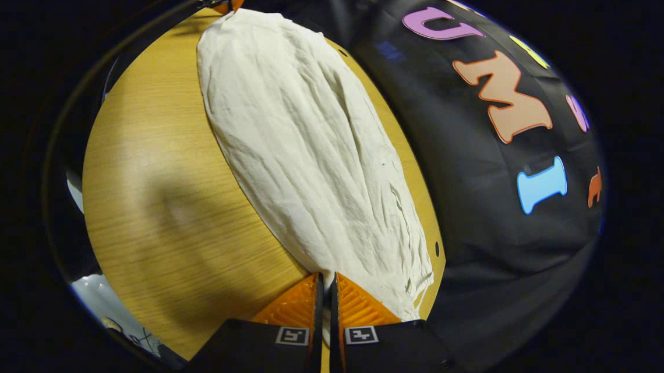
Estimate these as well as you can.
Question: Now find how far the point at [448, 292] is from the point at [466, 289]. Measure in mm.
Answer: Close to 96mm.

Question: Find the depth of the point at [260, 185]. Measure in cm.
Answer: 11.7cm or so.

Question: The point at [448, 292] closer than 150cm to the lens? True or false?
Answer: True

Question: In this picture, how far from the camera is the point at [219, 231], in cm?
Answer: 9.2cm, roughly.

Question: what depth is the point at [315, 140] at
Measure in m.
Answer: That's 0.162m.

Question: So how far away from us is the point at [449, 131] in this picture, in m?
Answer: Approximately 0.551m.

